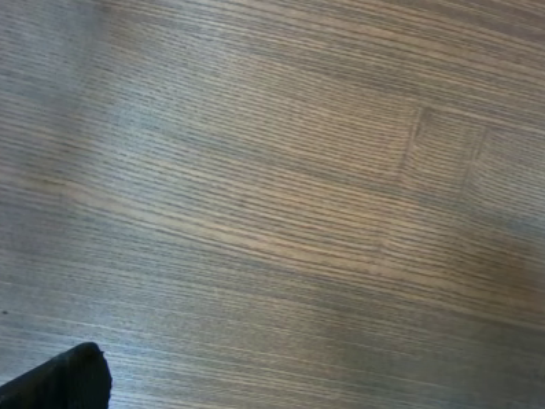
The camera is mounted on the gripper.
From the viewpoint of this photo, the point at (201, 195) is 23.7 centimeters away.
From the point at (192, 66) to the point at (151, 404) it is 18.0 centimeters.
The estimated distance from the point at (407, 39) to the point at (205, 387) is 21.5 centimeters.
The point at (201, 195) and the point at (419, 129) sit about 11.9 centimeters from each other.
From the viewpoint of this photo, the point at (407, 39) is 22.5 centimeters away.
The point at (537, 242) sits 23.3 centimeters from the camera.
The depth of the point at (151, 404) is 25.0 centimeters.
